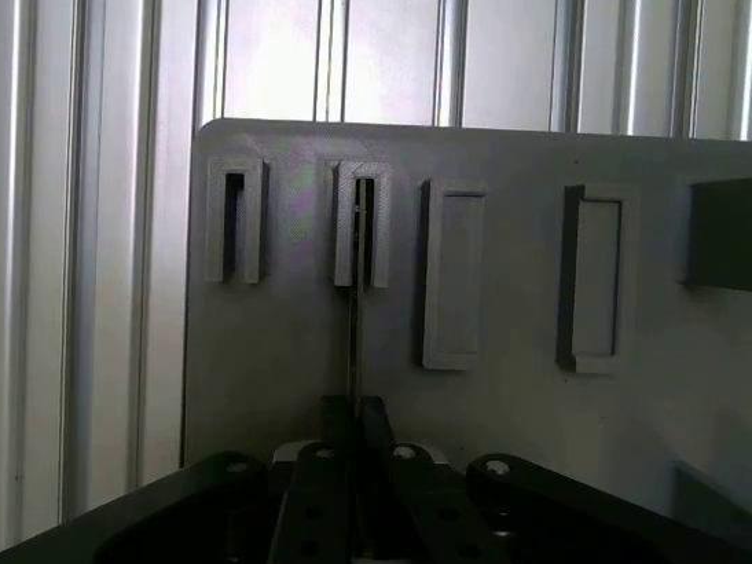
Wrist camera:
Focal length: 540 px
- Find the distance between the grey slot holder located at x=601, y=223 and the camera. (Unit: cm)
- 16.8 cm
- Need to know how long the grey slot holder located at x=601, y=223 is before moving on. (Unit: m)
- 0.058 m
